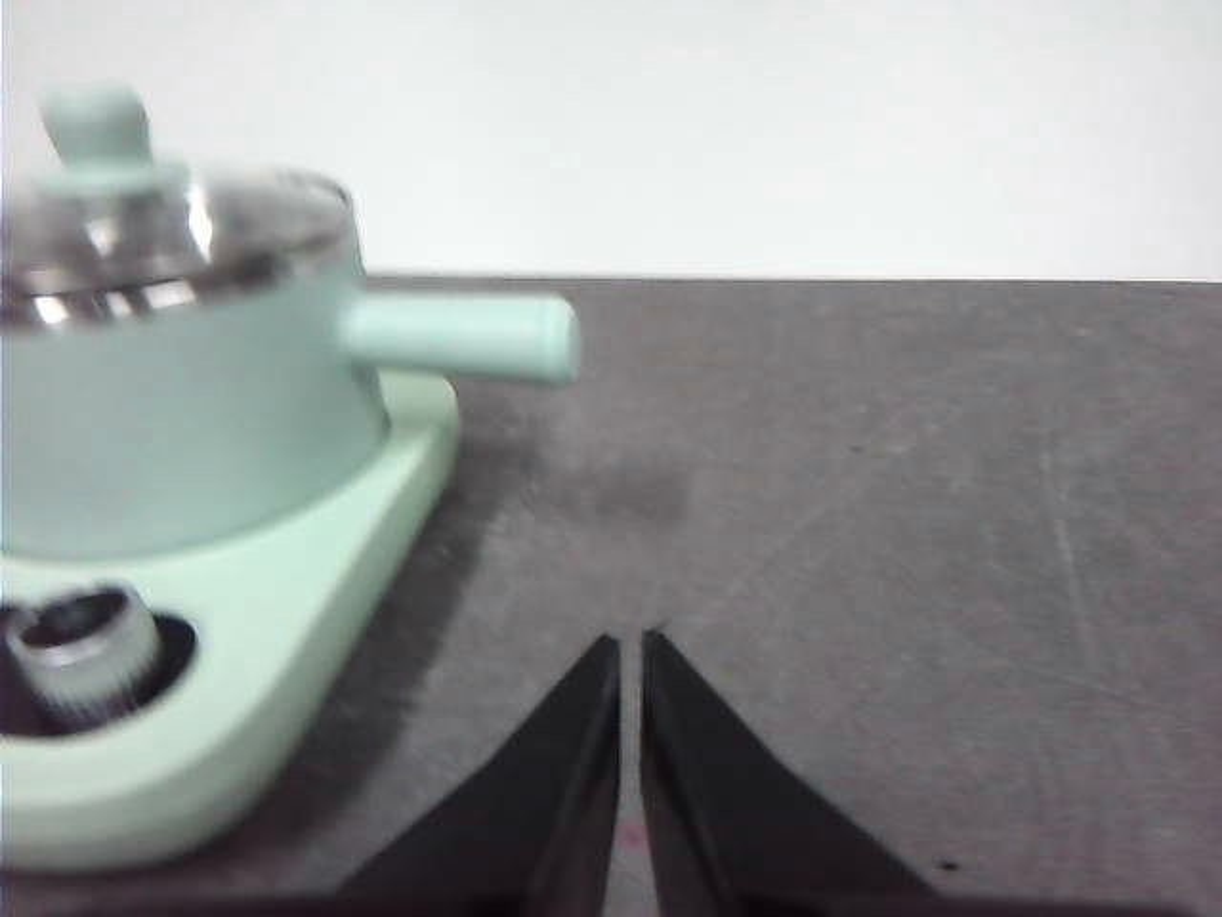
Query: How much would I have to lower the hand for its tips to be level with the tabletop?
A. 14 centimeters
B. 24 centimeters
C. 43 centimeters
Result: A
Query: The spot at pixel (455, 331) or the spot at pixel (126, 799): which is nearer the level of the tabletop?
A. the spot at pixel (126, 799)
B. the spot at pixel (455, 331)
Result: A
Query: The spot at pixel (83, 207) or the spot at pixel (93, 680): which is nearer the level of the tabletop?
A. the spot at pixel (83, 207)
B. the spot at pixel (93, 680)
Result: B
